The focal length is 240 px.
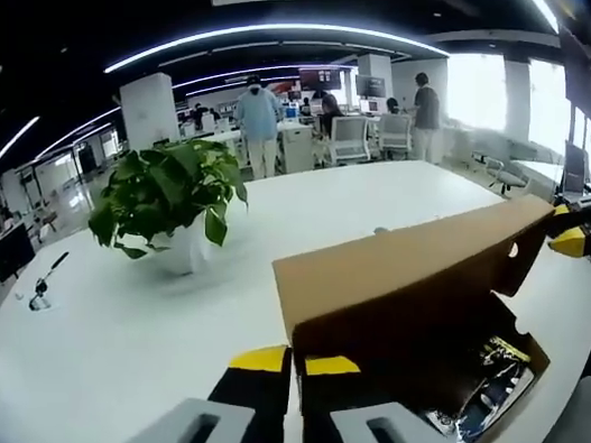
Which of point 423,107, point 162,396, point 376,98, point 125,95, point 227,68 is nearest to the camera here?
point 162,396

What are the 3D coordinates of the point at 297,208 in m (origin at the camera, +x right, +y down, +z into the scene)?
(0.007, -0.042, 0.737)

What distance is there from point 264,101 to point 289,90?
3.922 meters

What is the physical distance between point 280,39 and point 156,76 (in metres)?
2.837

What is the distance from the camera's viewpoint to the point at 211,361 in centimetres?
29.9

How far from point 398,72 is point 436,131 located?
10.075 ft

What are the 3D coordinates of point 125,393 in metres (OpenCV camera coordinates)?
(-0.277, 0.268, 0.226)

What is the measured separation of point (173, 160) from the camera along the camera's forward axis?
359mm

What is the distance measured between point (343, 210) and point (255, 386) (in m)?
0.652

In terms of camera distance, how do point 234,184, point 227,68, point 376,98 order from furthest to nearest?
point 227,68, point 376,98, point 234,184

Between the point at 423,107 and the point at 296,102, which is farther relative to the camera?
the point at 296,102

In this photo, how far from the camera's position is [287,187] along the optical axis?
90.7cm

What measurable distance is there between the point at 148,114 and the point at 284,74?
356.5cm

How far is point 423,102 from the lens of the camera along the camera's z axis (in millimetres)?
2644

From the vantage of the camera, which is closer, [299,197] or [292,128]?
[299,197]

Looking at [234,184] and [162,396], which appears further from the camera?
[234,184]

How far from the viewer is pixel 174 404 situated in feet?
0.745

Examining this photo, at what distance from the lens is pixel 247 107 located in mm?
2429

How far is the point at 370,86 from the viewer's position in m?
3.085

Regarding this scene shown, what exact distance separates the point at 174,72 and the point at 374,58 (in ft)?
16.202

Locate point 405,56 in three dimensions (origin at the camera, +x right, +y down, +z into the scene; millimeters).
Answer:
(2688, -4152, 4336)

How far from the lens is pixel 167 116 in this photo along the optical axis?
4400mm

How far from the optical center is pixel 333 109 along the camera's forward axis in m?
2.549
